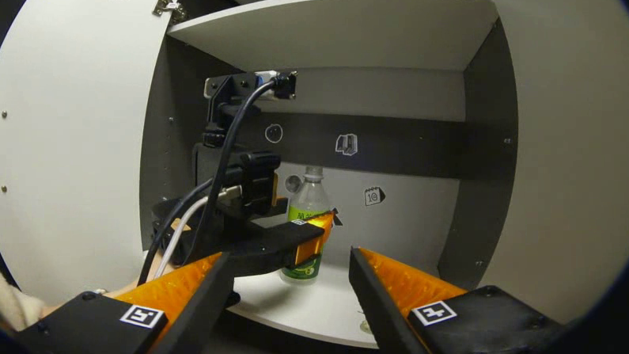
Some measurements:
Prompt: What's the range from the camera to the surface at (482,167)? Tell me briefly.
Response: From the lens, the surface at (482,167) is about 29.4 centimetres away.

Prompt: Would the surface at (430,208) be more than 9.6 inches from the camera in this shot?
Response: yes

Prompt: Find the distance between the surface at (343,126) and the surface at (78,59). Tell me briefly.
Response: Between the surface at (343,126) and the surface at (78,59), the distance is 45.6 centimetres.

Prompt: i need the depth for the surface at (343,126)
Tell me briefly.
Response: The camera sees the surface at (343,126) at a depth of 46.4 centimetres.

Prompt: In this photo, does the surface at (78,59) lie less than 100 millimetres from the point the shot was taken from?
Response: no

